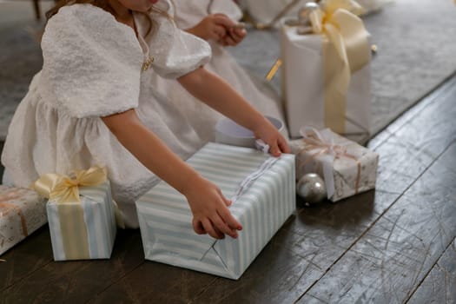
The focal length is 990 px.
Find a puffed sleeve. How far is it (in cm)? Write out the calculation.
Position in the image: (90, 62)
Edge pixels: (65, 7), (113, 113)
Span in pixels = √((113 - 65)² + (113 - 7)²) = 116 px
Real span ≈ 20.6 cm
Depth = focal length · real span / span in pixels = 990 · 20.6 / 116 = 175.8 cm
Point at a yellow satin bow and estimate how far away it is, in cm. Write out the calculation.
Position in the image: (69, 184)
Edge pixels: (37, 191), (105, 175)
Span in pixels = √((105 - 37)² + (191 - 175)²) = 70 px
Real span ≈ 13.0 cm
Depth = focal length · real span / span in pixels = 990 · 13.0 / 70 = 183.9 cm
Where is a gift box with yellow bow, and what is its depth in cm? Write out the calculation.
Position in the image: (79, 214)
Edge pixels: (71, 178), (90, 259)
Span in pixels = √((90 - 71)² + (259 - 178)²) = 83 px
Real span ≈ 15.3 cm
Depth = focal length · real span / span in pixels = 990 · 15.3 / 83 = 182.5 cm
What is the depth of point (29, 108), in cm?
201.0
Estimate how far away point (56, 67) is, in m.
1.753
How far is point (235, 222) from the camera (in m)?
1.678
